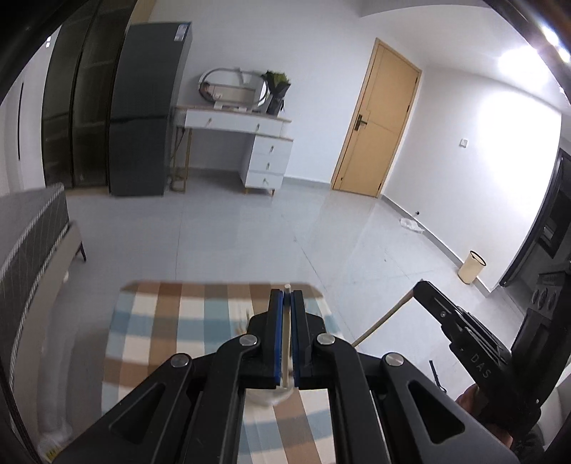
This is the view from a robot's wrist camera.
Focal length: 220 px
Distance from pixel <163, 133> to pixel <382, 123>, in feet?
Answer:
8 ft
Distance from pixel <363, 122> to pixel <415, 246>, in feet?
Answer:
5 ft
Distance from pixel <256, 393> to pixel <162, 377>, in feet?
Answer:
1 ft
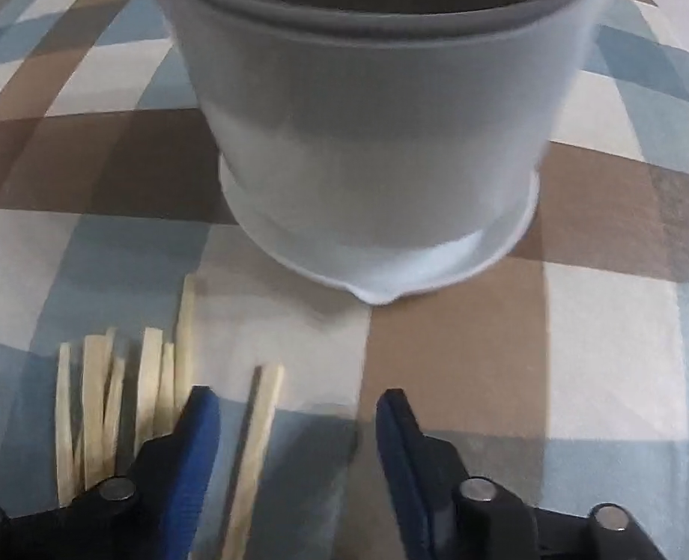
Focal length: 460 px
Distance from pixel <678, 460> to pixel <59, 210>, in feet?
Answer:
1 ft
